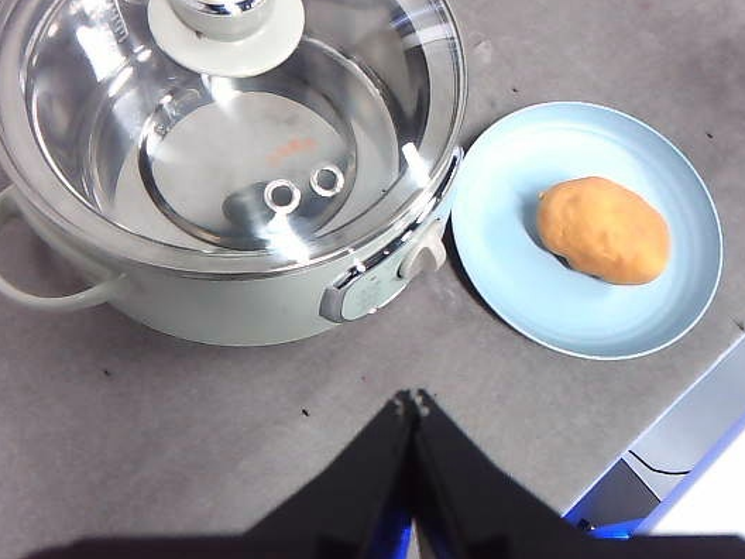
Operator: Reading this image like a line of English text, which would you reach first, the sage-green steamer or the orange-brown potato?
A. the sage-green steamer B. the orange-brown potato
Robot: A
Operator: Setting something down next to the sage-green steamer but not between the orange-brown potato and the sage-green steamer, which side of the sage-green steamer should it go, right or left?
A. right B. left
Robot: B
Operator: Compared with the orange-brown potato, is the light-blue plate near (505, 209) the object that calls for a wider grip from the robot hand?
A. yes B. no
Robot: A
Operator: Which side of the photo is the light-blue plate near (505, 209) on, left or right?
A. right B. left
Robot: A
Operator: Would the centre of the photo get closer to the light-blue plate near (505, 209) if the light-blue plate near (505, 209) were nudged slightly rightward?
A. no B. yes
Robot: A
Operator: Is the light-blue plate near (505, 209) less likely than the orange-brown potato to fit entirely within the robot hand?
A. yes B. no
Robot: A
